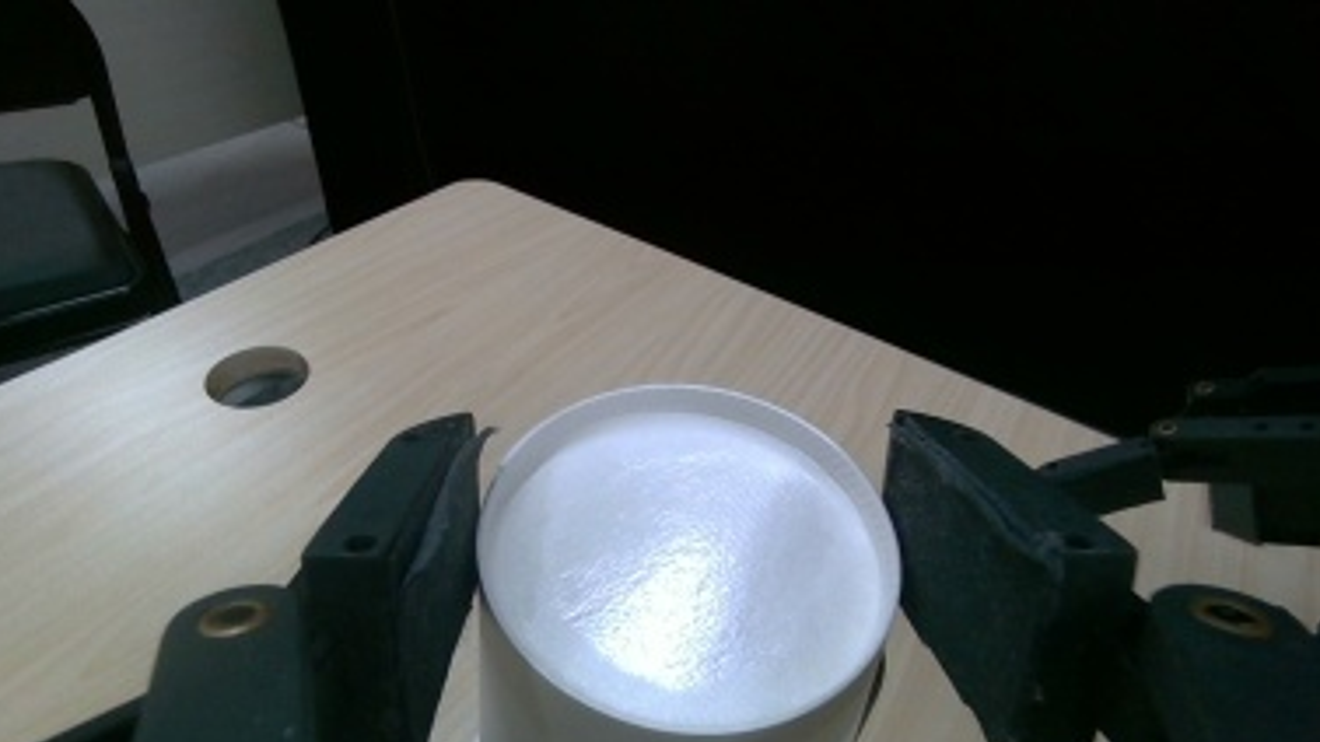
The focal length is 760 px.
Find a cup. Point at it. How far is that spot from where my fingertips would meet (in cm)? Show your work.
Where the fingertips would meet: at (674, 470), depth: about 11.4 cm
Cup: at (688, 547), depth: about 9.5 cm
Forward = object depth - fingertip depth = 9.5 - 11.4 = -1.9 cm
Right of the fingertips: about 0.0 cm
Down from the fingertips: about 0.8 cm
Total distance = sqrt(forward^2 + right^2 + down^2) = sqrt((-1.9)^2 + 0.0^2 + 0.8^2) = 2.1 cm
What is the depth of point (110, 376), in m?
0.38
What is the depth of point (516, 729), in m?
0.09
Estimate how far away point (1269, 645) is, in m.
0.06
